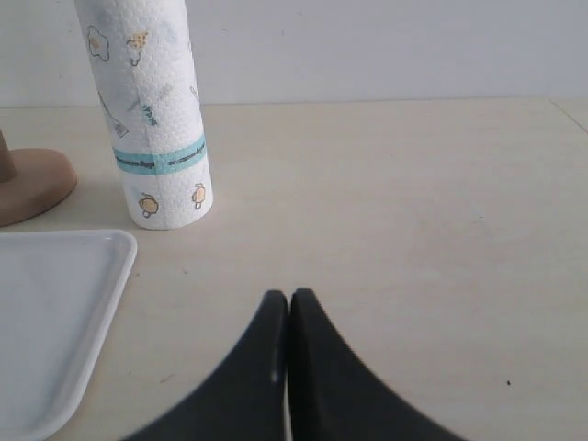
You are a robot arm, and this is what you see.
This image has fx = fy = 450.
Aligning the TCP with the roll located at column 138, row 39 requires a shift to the left.
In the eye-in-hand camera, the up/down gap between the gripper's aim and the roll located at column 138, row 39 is 6.7 cm up.
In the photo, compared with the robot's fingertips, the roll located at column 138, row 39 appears higher.
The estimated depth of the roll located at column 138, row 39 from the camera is 33.4 cm.
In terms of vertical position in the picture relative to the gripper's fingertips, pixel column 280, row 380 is further down.
